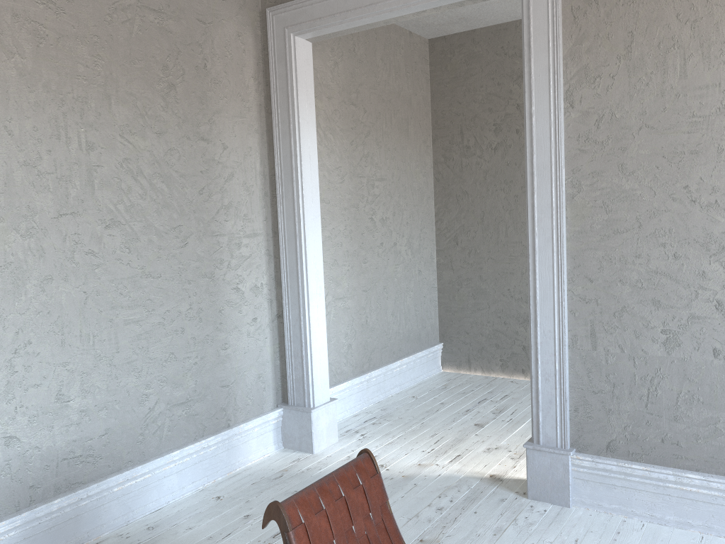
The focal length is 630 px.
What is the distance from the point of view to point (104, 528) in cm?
324

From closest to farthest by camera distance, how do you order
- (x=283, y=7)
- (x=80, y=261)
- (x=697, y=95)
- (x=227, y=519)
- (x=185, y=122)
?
(x=697, y=95)
(x=80, y=261)
(x=227, y=519)
(x=185, y=122)
(x=283, y=7)

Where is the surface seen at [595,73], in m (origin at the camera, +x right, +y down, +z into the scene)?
(1.01, -0.98, 3.09)

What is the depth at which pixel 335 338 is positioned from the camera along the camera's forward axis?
4.92 m

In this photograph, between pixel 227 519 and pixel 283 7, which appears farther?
pixel 283 7

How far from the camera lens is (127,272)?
3.36 m

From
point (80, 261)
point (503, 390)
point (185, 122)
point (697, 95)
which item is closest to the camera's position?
point (697, 95)

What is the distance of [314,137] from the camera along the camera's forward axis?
4233 millimetres

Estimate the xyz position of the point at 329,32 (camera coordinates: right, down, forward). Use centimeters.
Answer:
(-38, -153, 402)

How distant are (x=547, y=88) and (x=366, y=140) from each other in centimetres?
230

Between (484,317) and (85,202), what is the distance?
391 cm

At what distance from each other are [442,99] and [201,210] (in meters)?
3.15

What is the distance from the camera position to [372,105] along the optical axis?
532 centimetres

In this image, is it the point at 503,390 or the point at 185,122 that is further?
the point at 503,390

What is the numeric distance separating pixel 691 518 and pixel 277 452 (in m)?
2.57

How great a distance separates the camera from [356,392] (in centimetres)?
513

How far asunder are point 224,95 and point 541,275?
2.24 metres

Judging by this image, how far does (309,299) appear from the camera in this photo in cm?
420

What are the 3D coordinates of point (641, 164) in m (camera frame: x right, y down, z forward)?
(1.21, -0.52, 3.01)

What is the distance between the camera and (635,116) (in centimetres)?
301

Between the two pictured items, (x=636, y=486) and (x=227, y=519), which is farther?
(x=227, y=519)

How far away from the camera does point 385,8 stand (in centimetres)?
366

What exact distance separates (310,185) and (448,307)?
2.55 m
